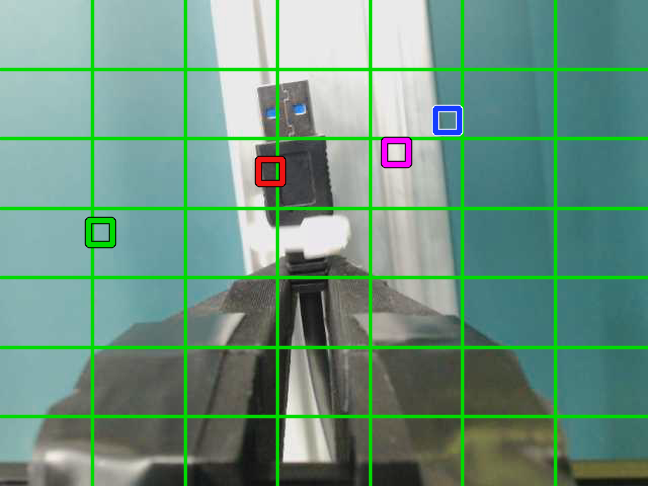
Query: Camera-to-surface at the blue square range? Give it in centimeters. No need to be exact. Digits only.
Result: 22
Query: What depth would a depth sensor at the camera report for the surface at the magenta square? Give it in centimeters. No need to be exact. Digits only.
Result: 20
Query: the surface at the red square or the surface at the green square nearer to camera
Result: surface at the red square
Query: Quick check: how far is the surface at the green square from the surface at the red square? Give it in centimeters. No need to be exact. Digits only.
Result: 8
